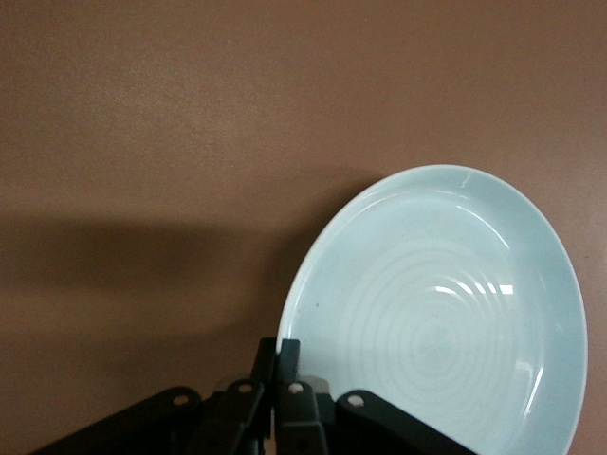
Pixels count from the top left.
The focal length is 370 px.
Is a plate in the frame? Answer: Yes
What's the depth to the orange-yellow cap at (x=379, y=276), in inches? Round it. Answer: I can't answer that: there isn't an orange-yellow cap in the photo.
In this picture, how far from the camera is the spot at pixel (x=30, y=157), in inches? Round it. Answer: The spot at pixel (x=30, y=157) sits about 6 in away.
I need to know which is nearer the camera, the spot at pixel (x=15, y=183) or the spot at pixel (x=513, y=336). Answer: The spot at pixel (x=15, y=183), I think.
